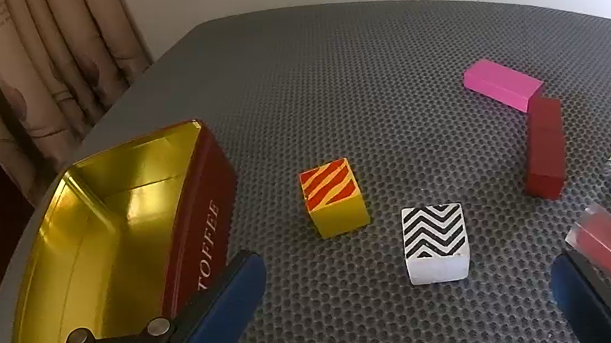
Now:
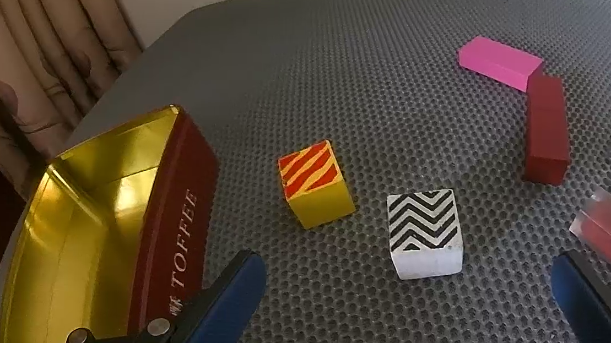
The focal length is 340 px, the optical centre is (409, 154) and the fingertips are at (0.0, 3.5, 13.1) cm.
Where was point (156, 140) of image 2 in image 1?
[177, 152]
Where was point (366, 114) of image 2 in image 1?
[377, 132]
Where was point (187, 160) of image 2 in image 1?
[210, 173]
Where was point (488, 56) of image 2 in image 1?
[491, 78]
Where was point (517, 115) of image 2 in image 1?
[518, 134]
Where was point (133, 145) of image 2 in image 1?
[150, 156]
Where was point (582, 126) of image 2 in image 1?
[579, 145]
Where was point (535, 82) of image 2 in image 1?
[535, 104]
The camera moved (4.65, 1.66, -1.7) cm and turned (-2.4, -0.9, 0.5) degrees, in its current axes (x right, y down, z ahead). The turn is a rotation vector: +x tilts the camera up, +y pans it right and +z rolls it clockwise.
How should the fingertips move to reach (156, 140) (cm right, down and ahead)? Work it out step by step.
Same point in image 1: (177, 152)
Lens distortion: too large to triangulate
Depth by eye: about 20.6 cm
Right of the camera: about -19.2 cm
Down from the camera: about -1.1 cm
Offset = (right, down, depth) - fingertips = (-19.2, -1.1, 20.6) - (0.0, 3.5, 13.1) = (-19.2, -4.6, 7.5) cm
If I closed now, would that point be between the fingertips? no
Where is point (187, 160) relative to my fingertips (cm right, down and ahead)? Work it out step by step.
Same point in image 1: (210, 173)
Lens distortion: too large to triangulate
Depth by eye: about 17.6 cm
Right of the camera: about -13.6 cm
Down from the camera: about 0.3 cm
Offset = (right, down, depth) - fingertips = (-13.6, 0.3, 17.6) - (0.0, 3.5, 13.1) = (-13.6, -3.2, 4.5) cm
If I closed now, would that point be between the fingertips? no
